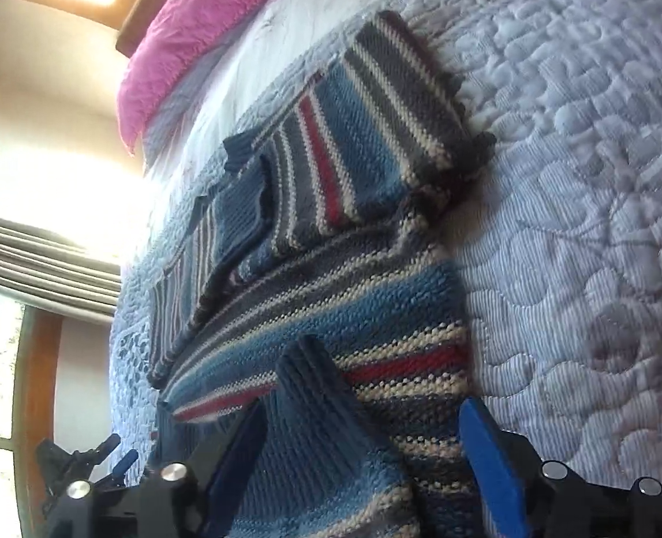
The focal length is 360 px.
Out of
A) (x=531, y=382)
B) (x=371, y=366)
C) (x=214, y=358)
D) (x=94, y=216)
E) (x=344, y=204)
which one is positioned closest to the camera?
(x=531, y=382)

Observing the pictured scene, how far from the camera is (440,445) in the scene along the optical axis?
0.125 m

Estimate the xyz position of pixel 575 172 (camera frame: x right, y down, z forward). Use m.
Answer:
(0.109, -0.048, 0.130)

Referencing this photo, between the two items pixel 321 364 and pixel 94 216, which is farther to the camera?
pixel 94 216

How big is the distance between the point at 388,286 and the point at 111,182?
2.032 meters

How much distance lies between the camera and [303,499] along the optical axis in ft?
0.547

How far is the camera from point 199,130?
59.5cm

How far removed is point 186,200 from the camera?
0.561 m

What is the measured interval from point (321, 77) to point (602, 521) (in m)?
0.351

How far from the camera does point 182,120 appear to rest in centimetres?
86.9

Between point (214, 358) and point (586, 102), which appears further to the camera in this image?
point (214, 358)

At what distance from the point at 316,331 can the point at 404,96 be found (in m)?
0.159

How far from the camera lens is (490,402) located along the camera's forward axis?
5.02 inches

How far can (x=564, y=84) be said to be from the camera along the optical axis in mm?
140

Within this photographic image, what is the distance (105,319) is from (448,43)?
1.544 m

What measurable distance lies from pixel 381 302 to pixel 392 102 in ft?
0.433

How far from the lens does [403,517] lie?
10.6 centimetres

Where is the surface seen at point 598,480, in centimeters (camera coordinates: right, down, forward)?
(9.5, 7.4, 8.3)

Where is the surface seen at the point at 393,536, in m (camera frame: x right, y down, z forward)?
(0.021, 0.097, 0.101)

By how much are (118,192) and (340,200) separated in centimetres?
193.9

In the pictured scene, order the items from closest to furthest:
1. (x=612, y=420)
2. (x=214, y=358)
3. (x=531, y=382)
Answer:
1. (x=612, y=420)
2. (x=531, y=382)
3. (x=214, y=358)

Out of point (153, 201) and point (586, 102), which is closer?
point (586, 102)

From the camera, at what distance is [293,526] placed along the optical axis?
160mm
